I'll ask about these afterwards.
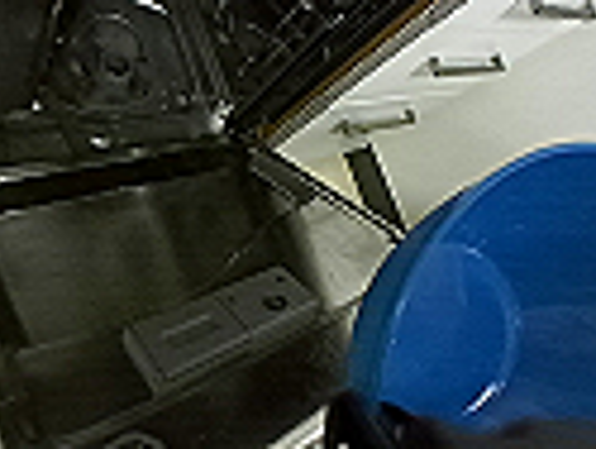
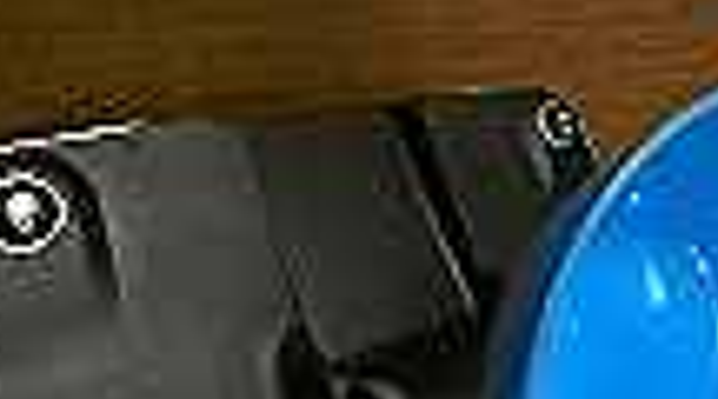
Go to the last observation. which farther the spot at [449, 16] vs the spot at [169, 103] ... the spot at [449, 16]
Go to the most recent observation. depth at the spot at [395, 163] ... 632 mm
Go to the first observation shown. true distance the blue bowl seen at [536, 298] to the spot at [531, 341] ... 26 mm
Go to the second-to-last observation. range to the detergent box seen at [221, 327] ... 467 mm
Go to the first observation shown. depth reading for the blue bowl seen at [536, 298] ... 246 mm
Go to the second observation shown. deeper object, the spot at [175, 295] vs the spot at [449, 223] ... the spot at [449, 223]
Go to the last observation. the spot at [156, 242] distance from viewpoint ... 476 mm
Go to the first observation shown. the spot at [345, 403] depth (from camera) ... 131 mm
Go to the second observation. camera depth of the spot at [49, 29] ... 754 mm
